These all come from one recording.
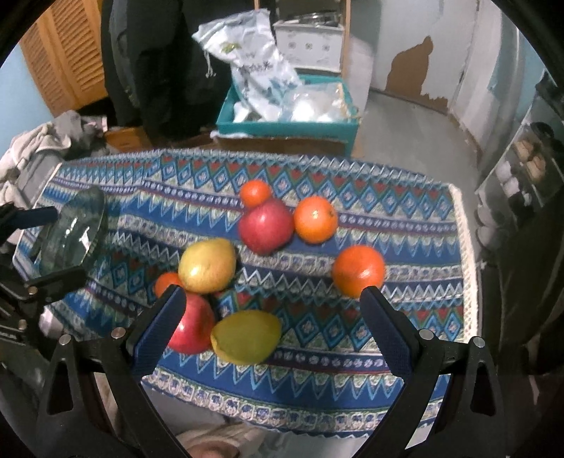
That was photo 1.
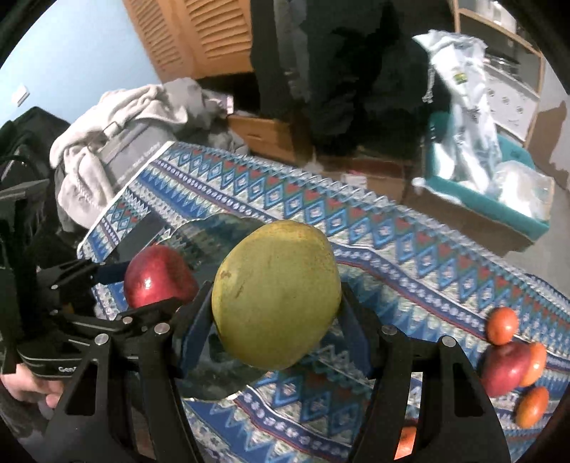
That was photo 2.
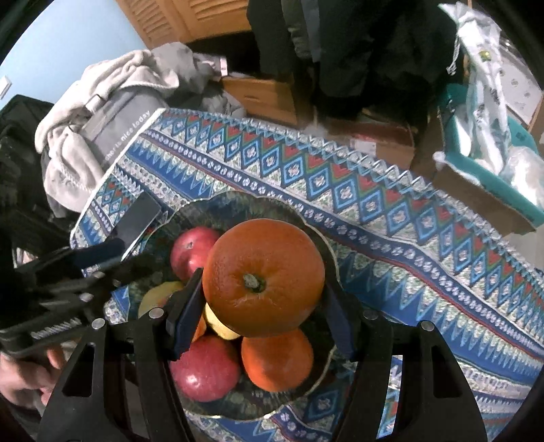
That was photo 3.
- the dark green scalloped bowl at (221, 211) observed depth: 27cm
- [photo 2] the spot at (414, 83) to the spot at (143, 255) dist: 53cm
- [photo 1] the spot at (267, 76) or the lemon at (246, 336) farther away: the spot at (267, 76)
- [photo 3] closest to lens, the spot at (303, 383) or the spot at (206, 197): the spot at (303, 383)
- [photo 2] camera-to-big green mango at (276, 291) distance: 9cm
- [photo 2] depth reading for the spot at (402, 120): 41cm
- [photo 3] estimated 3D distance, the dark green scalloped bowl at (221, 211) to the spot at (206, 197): 5cm
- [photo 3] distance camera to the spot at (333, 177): 24cm
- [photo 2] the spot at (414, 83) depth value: 31cm
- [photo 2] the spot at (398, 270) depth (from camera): 22cm
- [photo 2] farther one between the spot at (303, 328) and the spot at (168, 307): the spot at (168, 307)
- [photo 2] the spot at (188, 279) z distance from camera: 17cm
